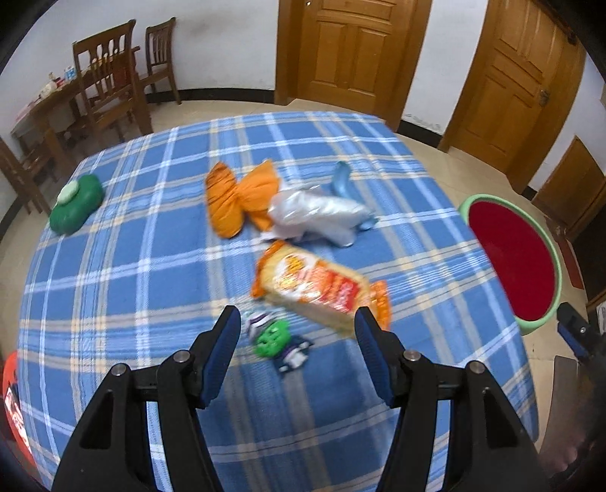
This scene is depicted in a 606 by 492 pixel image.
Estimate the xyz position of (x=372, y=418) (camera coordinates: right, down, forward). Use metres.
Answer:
(0.047, 0.109, 0.118)

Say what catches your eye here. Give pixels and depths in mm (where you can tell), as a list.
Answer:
- blue checked cloth (113, 288): 153 mm
- white lid (68, 192)
- blue tube (341, 178): 218 mm
- orange snack pack (318, 290): 145 mm
- orange bag (242, 199): 174 mm
- silver bag (314, 214): 157 mm

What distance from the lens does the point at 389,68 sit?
1.230m

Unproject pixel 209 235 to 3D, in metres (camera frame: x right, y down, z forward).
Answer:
(-0.077, -0.013, 0.189)

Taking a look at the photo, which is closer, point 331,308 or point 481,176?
point 331,308

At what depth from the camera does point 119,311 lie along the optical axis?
14.3 cm

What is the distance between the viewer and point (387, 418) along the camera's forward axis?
0.383 feet

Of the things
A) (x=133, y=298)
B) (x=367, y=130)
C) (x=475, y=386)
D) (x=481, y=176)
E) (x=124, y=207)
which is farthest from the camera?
(x=481, y=176)

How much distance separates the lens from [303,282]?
147mm

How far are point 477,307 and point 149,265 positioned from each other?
0.292 metres

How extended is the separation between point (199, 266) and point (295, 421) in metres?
0.134

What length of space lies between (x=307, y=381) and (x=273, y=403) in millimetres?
27

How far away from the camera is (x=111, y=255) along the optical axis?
0.170 meters

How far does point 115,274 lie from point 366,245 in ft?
0.739

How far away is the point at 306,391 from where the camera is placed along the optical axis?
12.8 centimetres

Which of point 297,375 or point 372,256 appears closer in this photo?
point 297,375

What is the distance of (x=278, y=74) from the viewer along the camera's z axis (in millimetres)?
1375

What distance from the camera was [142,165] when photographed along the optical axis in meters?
0.245
